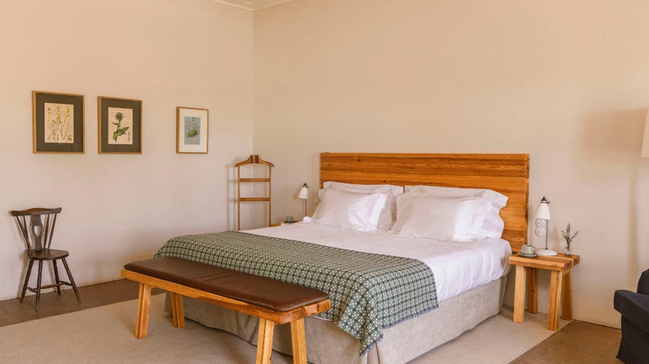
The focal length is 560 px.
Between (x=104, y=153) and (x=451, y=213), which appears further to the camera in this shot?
(x=104, y=153)

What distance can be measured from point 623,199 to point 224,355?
2984 millimetres

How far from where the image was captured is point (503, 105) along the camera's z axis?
4.60 meters

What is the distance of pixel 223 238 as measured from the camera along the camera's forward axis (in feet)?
14.1

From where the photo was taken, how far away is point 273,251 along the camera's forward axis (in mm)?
3821

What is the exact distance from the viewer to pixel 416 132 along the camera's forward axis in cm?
517

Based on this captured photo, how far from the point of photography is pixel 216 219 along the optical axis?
250 inches

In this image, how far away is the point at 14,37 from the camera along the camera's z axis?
15.6 feet

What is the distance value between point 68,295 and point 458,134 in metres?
3.67

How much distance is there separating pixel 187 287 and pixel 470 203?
7.43 ft

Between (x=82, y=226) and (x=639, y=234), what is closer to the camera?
(x=639, y=234)

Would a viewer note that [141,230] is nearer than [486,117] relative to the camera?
No

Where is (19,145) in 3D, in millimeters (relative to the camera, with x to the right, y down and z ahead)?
(-2568, -304, 4807)

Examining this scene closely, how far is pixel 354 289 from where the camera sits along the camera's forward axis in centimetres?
305

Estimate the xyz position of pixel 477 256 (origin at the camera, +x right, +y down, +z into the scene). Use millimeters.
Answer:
(1081, 524, 3943)

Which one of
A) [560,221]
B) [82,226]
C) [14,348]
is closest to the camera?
[14,348]

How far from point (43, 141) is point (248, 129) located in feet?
7.60

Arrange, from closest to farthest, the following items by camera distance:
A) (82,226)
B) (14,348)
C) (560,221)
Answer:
(14,348)
(560,221)
(82,226)

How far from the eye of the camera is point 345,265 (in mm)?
3372

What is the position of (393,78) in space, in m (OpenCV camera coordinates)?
(0.65, -0.98, 5.34)

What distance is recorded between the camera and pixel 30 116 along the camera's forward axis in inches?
192

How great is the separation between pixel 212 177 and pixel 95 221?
4.56ft

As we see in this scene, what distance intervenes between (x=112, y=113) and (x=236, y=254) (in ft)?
8.08
